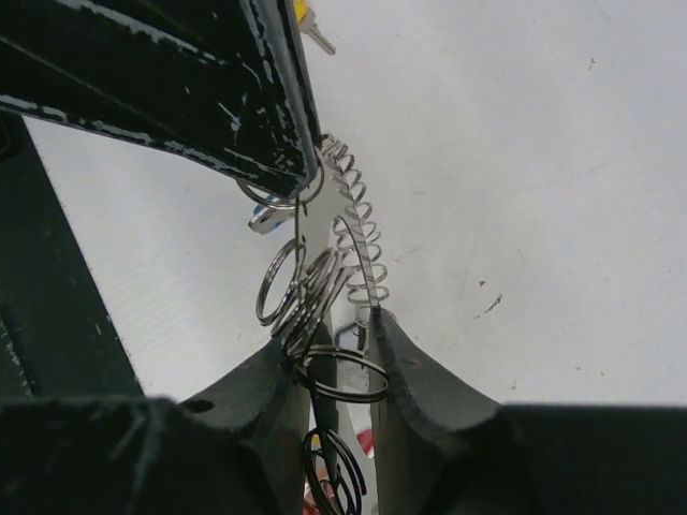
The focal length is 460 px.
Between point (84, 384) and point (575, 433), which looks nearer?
point (575, 433)

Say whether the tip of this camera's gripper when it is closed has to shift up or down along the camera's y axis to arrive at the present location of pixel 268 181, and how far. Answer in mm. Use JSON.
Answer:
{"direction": "up", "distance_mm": 37}

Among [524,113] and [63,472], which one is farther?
[524,113]

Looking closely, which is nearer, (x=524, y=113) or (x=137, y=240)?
(x=137, y=240)

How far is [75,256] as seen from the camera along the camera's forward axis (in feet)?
1.031

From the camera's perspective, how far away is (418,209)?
33.1 cm

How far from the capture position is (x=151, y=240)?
0.318 meters

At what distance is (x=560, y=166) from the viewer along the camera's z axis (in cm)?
34.2

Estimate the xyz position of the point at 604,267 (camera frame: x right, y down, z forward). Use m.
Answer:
(0.185, 0.007, 0.326)

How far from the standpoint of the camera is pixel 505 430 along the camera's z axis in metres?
0.038

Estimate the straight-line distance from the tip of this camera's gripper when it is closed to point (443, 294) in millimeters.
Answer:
183

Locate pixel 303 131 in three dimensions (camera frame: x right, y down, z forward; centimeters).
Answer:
(-0.8, -2.6, 9.7)

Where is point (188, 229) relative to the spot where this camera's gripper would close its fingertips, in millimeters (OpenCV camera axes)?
(-107, -39, 172)

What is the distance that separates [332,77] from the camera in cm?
35.2

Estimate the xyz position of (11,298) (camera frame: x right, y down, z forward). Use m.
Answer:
(-0.221, 0.027, 0.306)

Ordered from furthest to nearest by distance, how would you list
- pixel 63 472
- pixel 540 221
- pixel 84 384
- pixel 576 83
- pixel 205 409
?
1. pixel 576 83
2. pixel 540 221
3. pixel 84 384
4. pixel 205 409
5. pixel 63 472

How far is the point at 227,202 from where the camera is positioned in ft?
1.072

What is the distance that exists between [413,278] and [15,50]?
0.268 metres

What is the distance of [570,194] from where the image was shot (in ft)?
1.107

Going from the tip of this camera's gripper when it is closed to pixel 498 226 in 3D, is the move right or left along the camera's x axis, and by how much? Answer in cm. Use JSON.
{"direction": "right", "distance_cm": 11.1}

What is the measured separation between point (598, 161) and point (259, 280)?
10.39 inches

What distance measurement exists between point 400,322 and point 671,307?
191mm

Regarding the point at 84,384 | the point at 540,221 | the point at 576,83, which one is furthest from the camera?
the point at 576,83

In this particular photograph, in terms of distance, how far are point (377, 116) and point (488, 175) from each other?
0.093 meters

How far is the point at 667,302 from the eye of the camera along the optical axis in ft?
1.054

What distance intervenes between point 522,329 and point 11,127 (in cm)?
38.8

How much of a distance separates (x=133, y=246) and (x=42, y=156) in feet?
0.316
